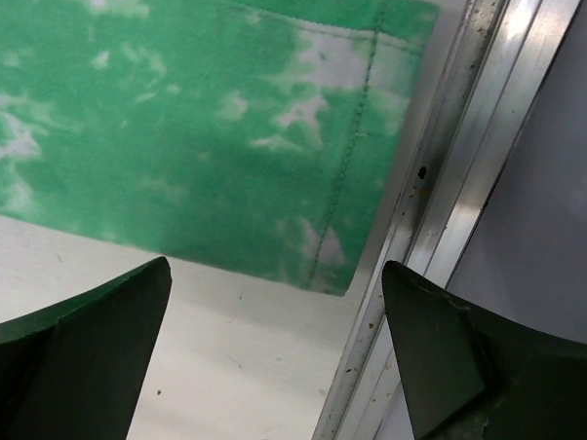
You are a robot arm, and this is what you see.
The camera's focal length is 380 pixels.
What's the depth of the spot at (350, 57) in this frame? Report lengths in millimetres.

117 millimetres

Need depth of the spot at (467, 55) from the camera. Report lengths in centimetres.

13 centimetres

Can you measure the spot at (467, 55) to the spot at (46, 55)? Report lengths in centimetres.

15 centimetres

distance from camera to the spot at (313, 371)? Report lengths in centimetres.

20 centimetres

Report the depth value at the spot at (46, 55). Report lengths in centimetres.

13 centimetres

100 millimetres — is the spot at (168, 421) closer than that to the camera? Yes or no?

no

